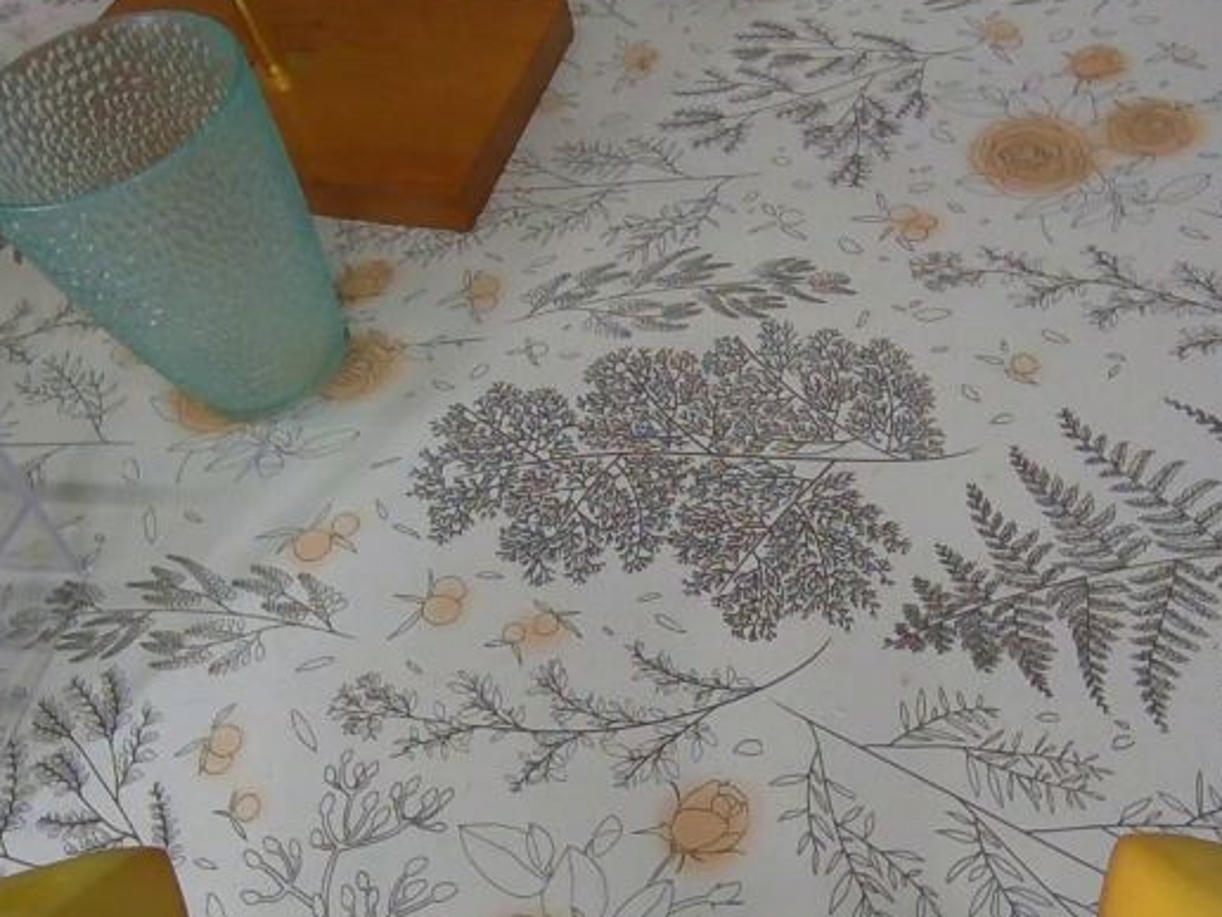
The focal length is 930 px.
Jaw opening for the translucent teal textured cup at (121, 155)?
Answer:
2.7 inches
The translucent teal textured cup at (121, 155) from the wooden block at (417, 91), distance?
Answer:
4.9 inches
